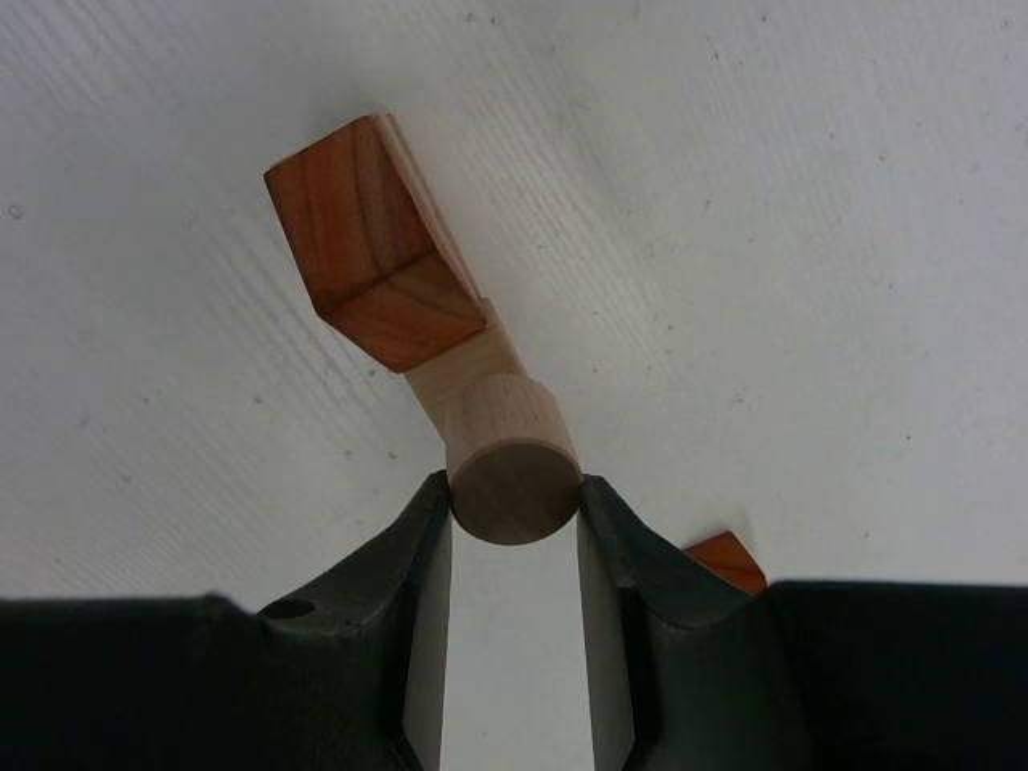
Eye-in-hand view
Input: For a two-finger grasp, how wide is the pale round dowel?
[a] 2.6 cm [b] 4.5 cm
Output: [a]
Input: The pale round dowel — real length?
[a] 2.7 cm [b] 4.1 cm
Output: [b]
